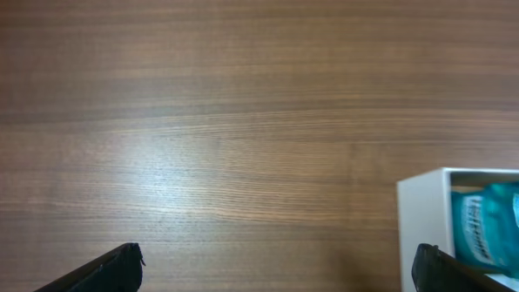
[request] Is the blue mouthwash bottle @ (503, 216) left or right of the robot hand?
[reply] Pretty sure it's right.
[request] Would the gripper still be short of the blue mouthwash bottle @ (503, 216) after advancing 40 mm in the direction it points? Reply YES or NO.
[reply] YES
